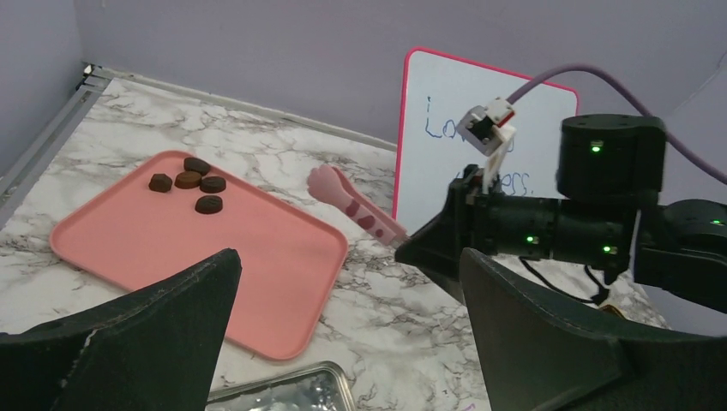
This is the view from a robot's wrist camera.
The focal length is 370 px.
### Which direction, right or left, takes the gripper closer to the pink tray @ (137, 235)?
left

### In the image, does the gripper appear to the left of the chocolate @ (207, 205)? (yes/no)
No

